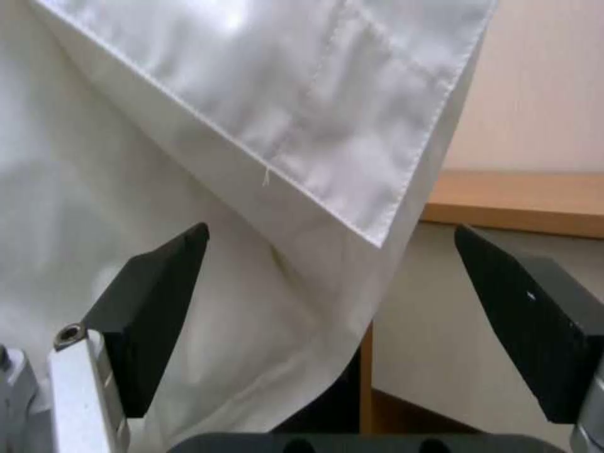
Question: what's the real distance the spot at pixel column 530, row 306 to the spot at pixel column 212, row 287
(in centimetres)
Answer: From the spot at pixel column 530, row 306 to the spot at pixel column 212, row 287 it is 13.4 cm.

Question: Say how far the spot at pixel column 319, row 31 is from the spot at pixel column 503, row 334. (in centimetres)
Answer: The spot at pixel column 503, row 334 lies at a distance from the spot at pixel column 319, row 31 of about 9.1 cm.

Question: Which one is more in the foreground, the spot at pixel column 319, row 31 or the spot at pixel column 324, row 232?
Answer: The nearer to the camera, of the spot at pixel column 319, row 31 and the spot at pixel column 324, row 232, is the spot at pixel column 319, row 31.

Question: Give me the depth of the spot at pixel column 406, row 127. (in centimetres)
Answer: The camera sees the spot at pixel column 406, row 127 at a depth of 10.4 cm.

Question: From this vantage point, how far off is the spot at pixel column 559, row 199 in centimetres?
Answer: Seen from the camera, the spot at pixel column 559, row 199 lies at a depth of 26.0 cm.

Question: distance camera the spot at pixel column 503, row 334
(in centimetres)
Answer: Looking through the camera, the spot at pixel column 503, row 334 is about 9.6 cm away.

